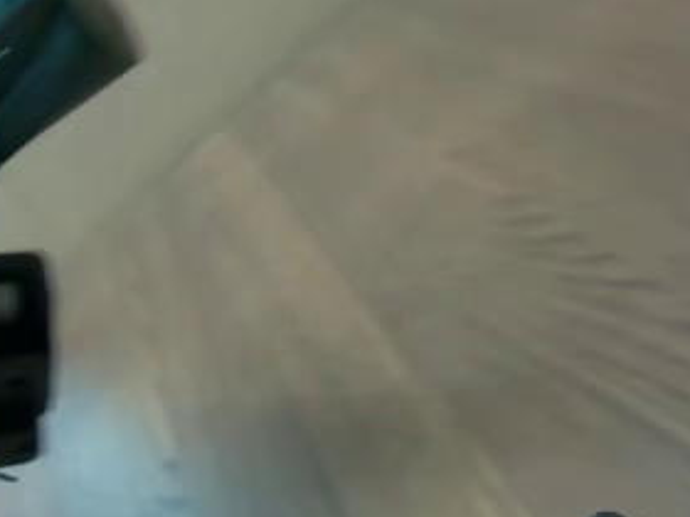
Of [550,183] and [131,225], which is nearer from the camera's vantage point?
[550,183]

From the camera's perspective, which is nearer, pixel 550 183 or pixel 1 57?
pixel 1 57

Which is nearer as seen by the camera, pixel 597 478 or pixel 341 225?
pixel 597 478

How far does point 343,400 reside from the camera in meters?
0.47

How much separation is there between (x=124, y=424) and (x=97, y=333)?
0.16m

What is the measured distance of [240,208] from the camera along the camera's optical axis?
29.05 inches

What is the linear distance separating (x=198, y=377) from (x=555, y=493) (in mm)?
301

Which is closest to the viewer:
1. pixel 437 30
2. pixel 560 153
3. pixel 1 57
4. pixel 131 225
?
pixel 1 57

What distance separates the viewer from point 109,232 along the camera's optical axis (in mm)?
898

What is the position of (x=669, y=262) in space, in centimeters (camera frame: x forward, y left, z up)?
(40.6, -15.7, -0.2)

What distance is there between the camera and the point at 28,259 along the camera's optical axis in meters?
0.20

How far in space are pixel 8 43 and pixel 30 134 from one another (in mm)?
31

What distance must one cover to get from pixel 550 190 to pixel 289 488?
0.774ft

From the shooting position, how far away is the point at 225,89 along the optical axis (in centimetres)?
90.9

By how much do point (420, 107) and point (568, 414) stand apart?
35.4cm

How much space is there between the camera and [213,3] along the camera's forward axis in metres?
0.86

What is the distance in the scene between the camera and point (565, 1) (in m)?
0.65

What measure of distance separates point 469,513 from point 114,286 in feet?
1.67

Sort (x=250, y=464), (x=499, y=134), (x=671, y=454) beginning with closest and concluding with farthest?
(x=671, y=454) < (x=250, y=464) < (x=499, y=134)

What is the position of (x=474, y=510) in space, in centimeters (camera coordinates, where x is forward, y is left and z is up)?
(37.1, -5.8, -11.5)

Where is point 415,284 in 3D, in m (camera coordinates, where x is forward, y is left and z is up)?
(0.511, -0.043, -0.016)

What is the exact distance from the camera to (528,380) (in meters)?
0.41

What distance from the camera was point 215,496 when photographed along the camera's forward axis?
48.0 cm
